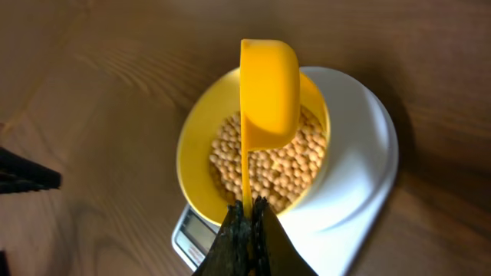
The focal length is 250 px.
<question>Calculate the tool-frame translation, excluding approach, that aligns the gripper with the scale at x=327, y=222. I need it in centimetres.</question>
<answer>5.9 right, 5.5 down</answer>
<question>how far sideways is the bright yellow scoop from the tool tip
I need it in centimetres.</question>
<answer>1.3 right</answer>
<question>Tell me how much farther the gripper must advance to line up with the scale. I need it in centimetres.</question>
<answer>6.1</answer>
